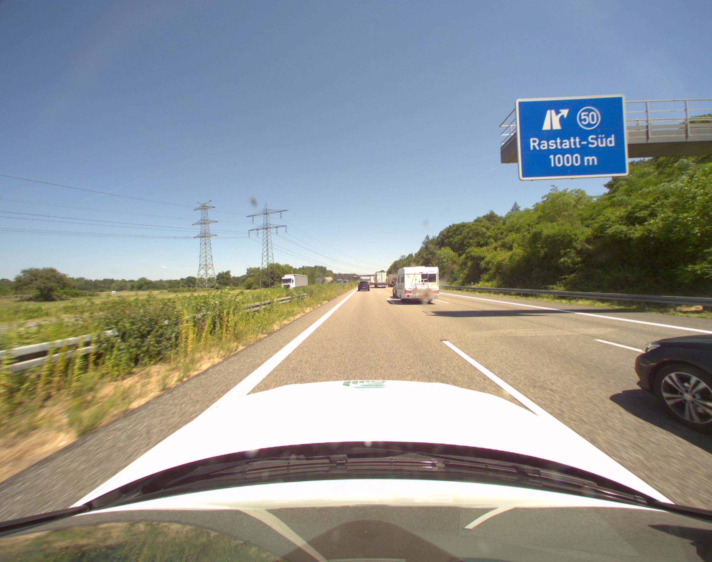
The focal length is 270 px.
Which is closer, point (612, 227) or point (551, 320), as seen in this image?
point (551, 320)

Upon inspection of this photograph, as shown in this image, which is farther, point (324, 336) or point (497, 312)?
point (497, 312)

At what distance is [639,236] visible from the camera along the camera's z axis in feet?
51.0

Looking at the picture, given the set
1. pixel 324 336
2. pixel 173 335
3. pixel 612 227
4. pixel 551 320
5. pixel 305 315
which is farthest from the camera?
pixel 612 227

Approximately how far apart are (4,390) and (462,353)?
21.8 ft

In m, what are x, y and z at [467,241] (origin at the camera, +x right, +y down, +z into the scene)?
(25.53, -8.94, 63.59)

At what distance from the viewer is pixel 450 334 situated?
24.9ft

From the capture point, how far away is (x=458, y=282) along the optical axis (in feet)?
155

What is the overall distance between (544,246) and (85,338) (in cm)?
3089

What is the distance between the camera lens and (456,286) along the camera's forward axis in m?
45.3

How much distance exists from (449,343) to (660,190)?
20.4m

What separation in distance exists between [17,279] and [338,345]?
115788mm

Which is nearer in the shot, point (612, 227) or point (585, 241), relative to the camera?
point (612, 227)

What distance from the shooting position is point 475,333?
24.8ft

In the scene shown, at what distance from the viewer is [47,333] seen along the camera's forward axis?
13.1 ft

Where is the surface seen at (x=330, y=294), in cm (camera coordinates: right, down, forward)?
(-310, 146, 2670)

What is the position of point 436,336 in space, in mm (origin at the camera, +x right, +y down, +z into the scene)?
(2052, 1538, 7231)

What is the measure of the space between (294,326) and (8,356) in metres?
6.48

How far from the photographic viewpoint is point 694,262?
14.3m

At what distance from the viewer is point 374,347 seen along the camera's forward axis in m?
6.18

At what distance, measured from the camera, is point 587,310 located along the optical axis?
12754mm

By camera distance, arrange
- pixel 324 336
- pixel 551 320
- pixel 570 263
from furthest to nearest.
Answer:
1. pixel 570 263
2. pixel 551 320
3. pixel 324 336

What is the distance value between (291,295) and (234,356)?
400 inches
